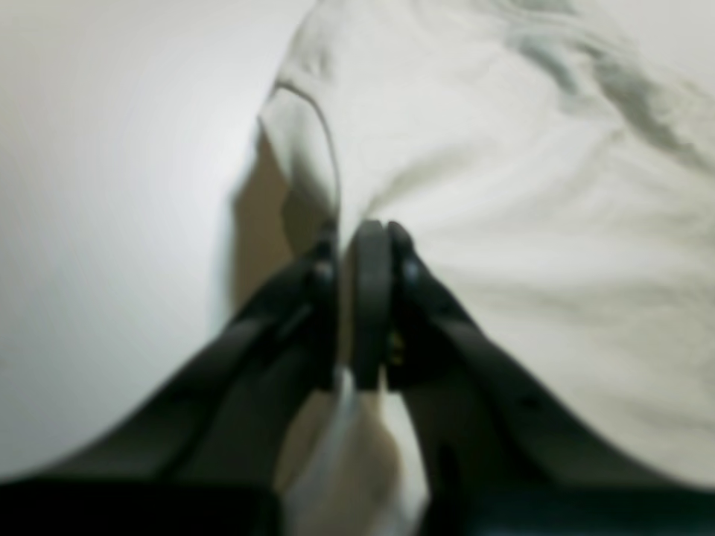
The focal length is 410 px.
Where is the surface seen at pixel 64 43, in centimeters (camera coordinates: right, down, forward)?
(-13.1, -10.0, 17.9)

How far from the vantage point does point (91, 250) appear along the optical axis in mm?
170

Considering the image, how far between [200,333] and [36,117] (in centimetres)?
11.6

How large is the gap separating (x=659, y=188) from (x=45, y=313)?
33.4 centimetres

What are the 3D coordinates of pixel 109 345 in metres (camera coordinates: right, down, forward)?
(-0.103, 0.032, 0.167)

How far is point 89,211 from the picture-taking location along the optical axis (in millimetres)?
172

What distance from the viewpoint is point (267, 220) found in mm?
196

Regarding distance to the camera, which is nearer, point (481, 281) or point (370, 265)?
point (370, 265)

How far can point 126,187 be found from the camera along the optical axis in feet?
0.586

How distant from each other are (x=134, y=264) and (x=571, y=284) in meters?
0.211

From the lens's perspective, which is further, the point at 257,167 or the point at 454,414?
the point at 257,167

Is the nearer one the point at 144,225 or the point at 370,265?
the point at 370,265

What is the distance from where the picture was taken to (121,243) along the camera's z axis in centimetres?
17.4

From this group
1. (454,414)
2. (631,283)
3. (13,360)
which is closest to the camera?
(454,414)

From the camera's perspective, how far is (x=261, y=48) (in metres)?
0.208

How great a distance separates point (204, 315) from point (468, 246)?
0.125 metres

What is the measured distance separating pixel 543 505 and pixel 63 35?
0.241m

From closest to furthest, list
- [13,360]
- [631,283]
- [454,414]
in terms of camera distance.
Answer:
[454,414] < [13,360] < [631,283]

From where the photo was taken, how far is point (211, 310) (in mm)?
181

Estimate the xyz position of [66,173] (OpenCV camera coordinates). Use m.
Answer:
(-0.125, -0.040, 0.171)

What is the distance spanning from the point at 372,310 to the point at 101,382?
13.2 cm

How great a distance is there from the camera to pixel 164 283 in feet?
0.581

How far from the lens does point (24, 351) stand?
15.7cm
